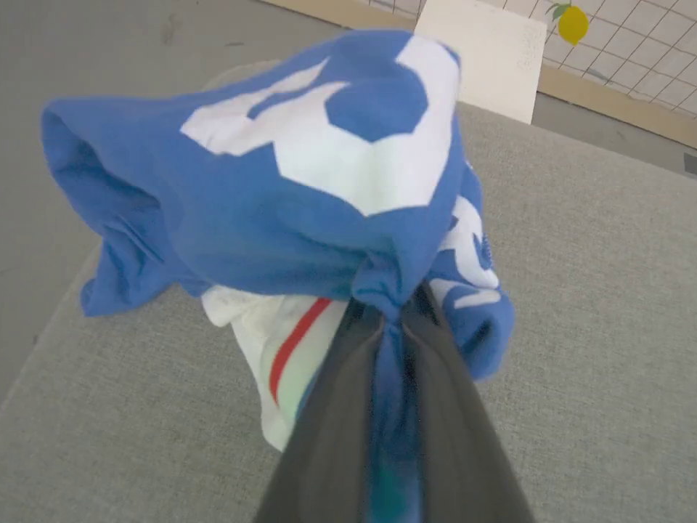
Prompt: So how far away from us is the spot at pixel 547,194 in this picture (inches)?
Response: 8.4 in

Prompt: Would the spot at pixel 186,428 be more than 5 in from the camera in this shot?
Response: Yes

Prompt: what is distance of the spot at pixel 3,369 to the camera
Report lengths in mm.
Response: 545 mm

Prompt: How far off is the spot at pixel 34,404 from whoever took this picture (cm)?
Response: 18.8 cm

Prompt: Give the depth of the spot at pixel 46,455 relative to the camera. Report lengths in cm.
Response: 18.0 cm

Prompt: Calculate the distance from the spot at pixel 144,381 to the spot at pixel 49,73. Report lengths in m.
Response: 0.837 m

